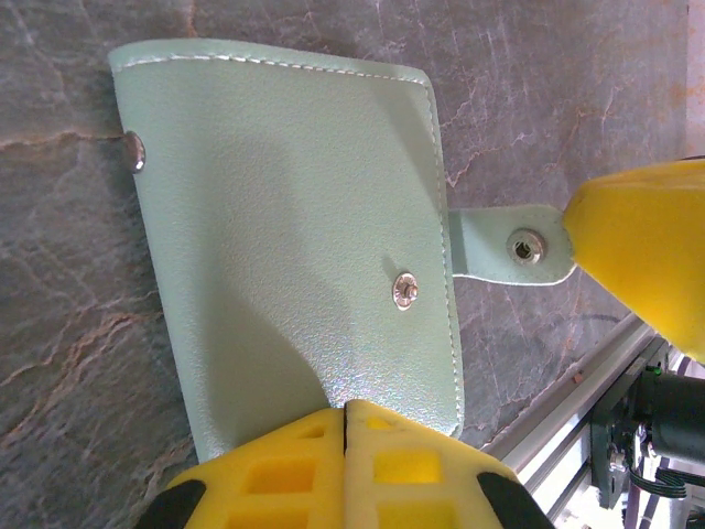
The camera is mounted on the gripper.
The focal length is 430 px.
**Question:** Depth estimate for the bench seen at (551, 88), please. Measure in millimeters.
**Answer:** 212

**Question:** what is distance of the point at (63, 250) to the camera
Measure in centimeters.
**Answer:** 7.0

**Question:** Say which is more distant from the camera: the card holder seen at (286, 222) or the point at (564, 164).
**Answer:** point at (564, 164)

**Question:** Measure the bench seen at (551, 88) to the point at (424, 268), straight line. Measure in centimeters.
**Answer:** 15.9

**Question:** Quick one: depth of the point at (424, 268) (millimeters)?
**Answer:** 108

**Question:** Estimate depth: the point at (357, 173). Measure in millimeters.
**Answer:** 92

